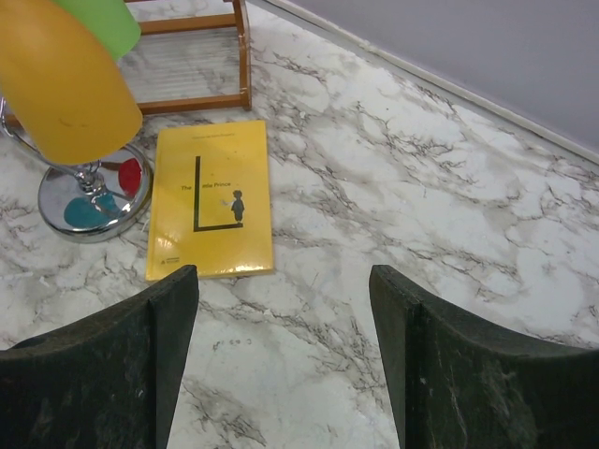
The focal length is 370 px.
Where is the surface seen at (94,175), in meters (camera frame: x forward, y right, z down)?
(0.459, -0.260, -0.064)

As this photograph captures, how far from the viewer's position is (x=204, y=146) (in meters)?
0.492

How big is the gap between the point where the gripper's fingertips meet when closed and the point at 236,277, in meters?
0.294

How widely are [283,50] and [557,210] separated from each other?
0.451 m

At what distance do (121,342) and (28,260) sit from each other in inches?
18.60

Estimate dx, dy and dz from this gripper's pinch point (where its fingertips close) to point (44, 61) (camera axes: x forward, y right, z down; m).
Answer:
(0.084, -0.157, -0.124)

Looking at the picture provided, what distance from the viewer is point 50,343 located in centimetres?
7.3

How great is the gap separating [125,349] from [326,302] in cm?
34.4

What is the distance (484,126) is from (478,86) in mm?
68

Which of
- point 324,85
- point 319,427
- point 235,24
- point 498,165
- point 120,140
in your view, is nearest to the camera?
point 120,140

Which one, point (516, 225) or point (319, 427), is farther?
point (516, 225)

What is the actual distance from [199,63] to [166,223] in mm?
282

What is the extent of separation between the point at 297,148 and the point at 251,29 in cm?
25.3

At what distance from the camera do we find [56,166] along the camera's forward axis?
43.3 cm

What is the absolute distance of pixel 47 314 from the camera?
16.62 inches

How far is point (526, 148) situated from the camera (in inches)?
19.37

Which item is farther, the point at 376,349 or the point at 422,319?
the point at 376,349

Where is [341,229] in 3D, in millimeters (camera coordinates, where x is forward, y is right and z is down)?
(452, 49, 4)

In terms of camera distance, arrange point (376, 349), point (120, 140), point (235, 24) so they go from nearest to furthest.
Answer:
point (120, 140), point (376, 349), point (235, 24)

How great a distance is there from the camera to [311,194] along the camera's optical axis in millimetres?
474

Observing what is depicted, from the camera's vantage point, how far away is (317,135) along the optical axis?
511 mm

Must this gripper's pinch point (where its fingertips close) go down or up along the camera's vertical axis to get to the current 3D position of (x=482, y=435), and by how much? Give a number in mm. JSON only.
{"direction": "down", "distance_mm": 20}

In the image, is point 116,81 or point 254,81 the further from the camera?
point 254,81

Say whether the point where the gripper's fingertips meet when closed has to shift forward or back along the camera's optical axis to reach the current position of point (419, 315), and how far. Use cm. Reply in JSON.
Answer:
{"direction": "back", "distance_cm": 5.6}

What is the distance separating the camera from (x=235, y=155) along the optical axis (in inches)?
19.08

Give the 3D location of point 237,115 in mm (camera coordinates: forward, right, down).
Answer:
(528, -92, -159)

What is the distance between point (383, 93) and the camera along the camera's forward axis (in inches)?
21.20
